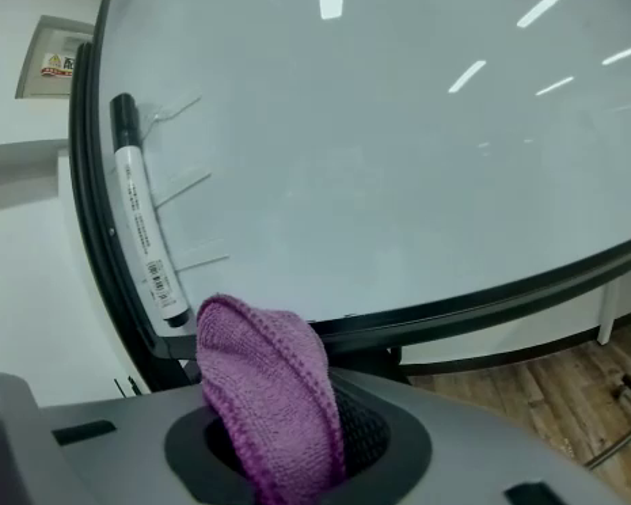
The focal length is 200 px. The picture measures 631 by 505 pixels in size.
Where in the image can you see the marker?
(139,198)

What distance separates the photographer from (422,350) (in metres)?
0.86

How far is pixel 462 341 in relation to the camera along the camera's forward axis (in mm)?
794

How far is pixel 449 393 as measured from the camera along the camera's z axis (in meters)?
0.74

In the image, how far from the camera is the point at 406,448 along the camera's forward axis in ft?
0.16

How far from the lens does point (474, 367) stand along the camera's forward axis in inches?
30.13

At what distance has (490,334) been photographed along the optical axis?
2.455 ft
